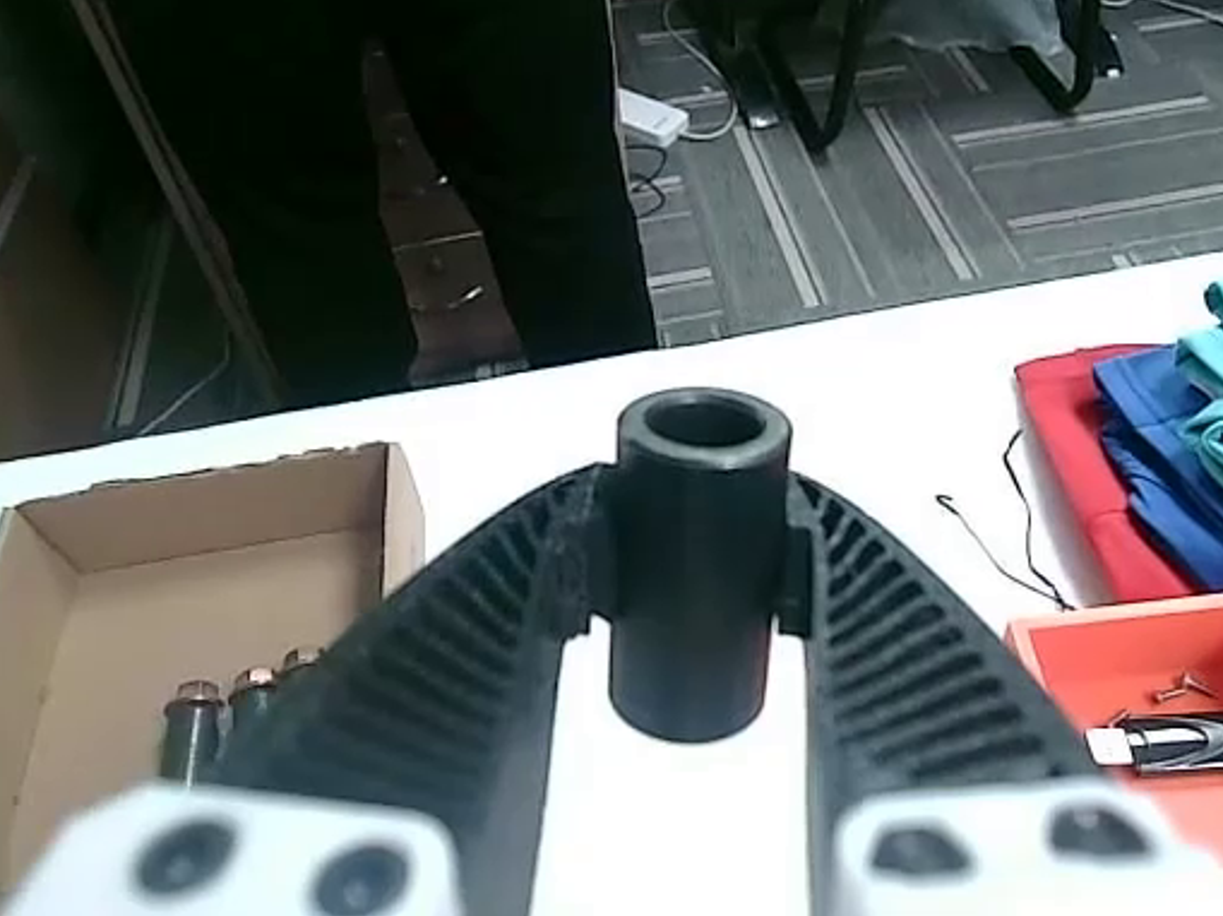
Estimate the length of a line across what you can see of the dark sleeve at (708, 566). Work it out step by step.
True size ≈ 2.2 cm
Opposite edges: (617, 560), (785, 571)
Size in pixels = √((785 − 617)² + (571 − 560)²) = 168 px
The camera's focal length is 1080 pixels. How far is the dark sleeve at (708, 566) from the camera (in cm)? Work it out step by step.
Depth = focal length × true size ÷ size in pixels = 1080 × 2.2 ÷ 168 = 14.1 cm
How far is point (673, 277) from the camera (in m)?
1.535
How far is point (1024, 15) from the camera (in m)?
1.860
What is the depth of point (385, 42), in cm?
83.8
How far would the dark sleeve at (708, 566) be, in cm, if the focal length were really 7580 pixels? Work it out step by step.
Depth = focal length × true size ÷ size in pixels = 7580 × 2.2 ÷ 168 = 99.3 cm
